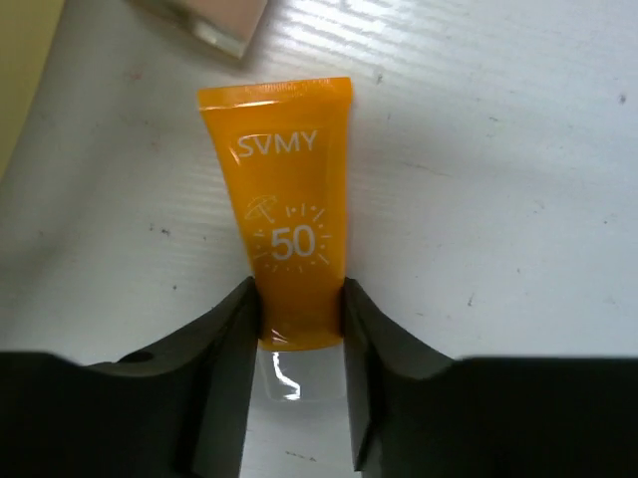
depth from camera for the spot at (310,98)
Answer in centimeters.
11.0 centimeters.
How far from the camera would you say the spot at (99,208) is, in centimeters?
Around 13.4 centimeters.
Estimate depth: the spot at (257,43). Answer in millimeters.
117 millimeters from the camera.
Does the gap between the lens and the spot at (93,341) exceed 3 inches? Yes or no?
yes
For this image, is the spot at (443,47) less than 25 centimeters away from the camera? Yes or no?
yes
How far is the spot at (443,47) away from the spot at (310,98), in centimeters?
It comes to 4.6 centimeters.
